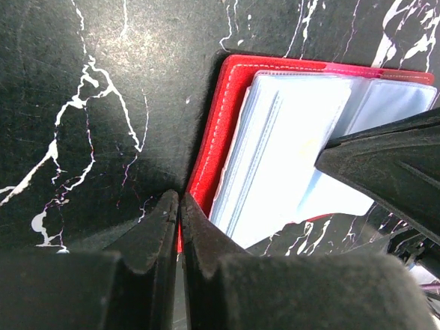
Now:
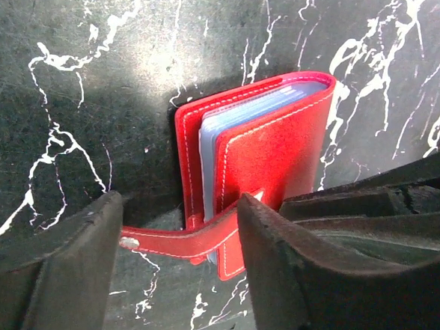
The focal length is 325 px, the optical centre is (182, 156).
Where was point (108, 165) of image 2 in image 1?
[145, 115]
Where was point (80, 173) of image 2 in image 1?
[113, 123]
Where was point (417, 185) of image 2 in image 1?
moved
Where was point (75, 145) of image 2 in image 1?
[110, 87]
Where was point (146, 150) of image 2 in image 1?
[187, 101]
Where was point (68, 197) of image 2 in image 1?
[97, 151]
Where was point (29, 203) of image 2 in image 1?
[53, 156]
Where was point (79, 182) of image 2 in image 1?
[111, 134]
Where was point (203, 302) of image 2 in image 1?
hidden
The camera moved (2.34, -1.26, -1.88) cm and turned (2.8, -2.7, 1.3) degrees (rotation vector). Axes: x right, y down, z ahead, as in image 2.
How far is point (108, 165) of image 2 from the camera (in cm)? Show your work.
Same point in image 1: (145, 115)
Lens distortion: small
Without the rotation = (145, 115) rotated by (-2.8, 2.7, -1.3) degrees = (160, 132)
Parallax in x = 160 - 108 = 52 px
Pixels from centre = 160 - 182 = -22 px
Depth = (focal length * move right - pixels from centre * move ahead) / parallax = (325 * 2.34 - (-22) * (-1.88)) / 52 = (760.5 - 41.36) / 52 = 719.14 / 52 = 13.8 cm
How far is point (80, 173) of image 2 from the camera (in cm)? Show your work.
Same point in image 1: (113, 123)
Lens distortion: small
Without the rotation = (113, 123) rotated by (-2.8, 2.7, -1.3) degrees = (129, 141)
Parallax in x = 129 - 80 = 49 px
Pixels from centre = 129 - 182 = -53 px
Depth = (focal length * move right - pixels from centre * move ahead) / parallax = (325 * 2.34 - (-53) * (-1.88)) / 49 = (760.5 - 99.64) / 49 = 660.86 / 49 = 13.5 cm
